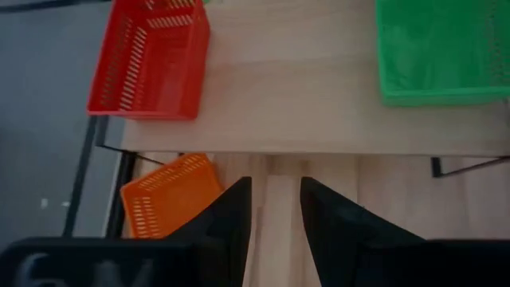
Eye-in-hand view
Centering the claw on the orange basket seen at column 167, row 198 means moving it 16.3 cm to the left and 17.9 cm down.
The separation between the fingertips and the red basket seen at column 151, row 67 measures 28.0 cm.
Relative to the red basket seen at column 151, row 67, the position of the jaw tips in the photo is lower.
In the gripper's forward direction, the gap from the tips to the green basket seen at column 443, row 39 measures 17.7 cm.
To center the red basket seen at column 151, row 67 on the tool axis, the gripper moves 14.2 cm to the left and 3.8 cm up.
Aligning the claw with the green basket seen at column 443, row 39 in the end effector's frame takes 17.4 cm to the right and 6.8 cm up.
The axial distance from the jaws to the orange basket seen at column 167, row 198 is 28.7 cm.
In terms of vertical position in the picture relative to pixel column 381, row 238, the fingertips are further up.
